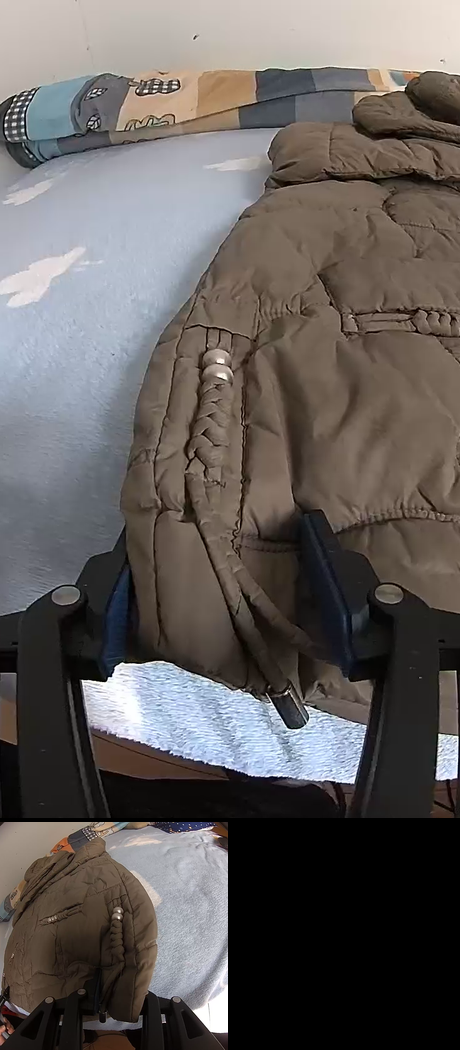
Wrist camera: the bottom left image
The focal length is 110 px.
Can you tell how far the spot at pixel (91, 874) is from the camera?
6.4 inches.
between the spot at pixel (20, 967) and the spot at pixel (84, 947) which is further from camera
The spot at pixel (20, 967).
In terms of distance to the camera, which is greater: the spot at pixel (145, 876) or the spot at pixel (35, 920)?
The spot at pixel (35, 920).
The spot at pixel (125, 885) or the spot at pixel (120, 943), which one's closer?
The spot at pixel (120, 943).
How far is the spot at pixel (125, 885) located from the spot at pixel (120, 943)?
3.0 inches.
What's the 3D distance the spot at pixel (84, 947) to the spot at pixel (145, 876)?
6.0 inches.
